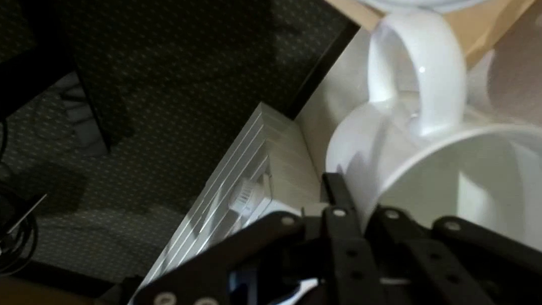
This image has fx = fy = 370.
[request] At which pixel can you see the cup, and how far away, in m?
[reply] (357, 144), 0.159 meters
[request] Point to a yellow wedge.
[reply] The camera can't see the yellow wedge from here.
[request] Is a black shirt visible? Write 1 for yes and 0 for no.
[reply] 0
